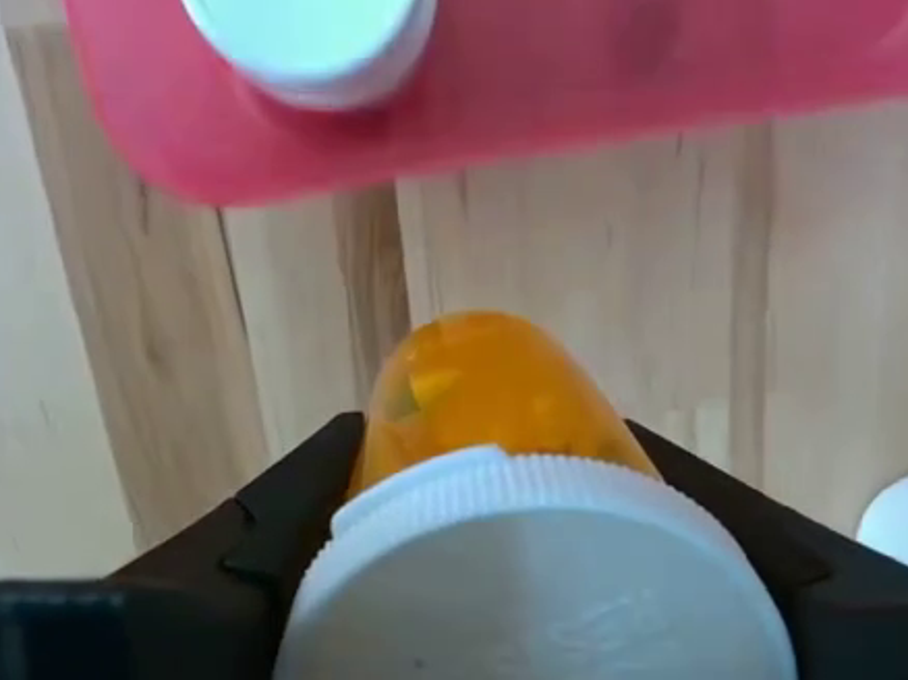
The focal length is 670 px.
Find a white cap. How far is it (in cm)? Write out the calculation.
Pixel: (525, 579)
Endpoints: (305, 575), (755, 575)
Apparent span = 755 - 305 = 450 px
Physical span ~ 3.9 cm
Distance from the camera = focal length * physical span / apparent span = 670 * 3.9 / 450 = 5.8 cm
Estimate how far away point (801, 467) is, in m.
0.203
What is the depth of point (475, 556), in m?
0.056
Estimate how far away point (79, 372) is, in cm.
18.6
